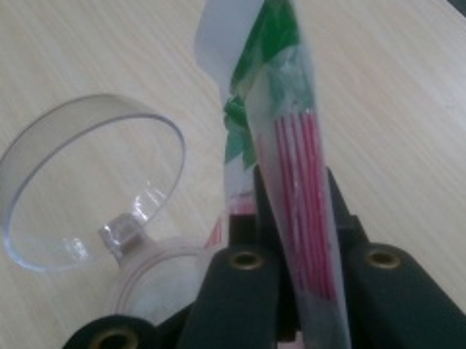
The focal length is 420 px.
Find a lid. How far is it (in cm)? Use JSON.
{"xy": [90, 167], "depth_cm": 21.0}
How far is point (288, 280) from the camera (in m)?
0.078
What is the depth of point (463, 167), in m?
0.364
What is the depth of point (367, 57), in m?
0.400
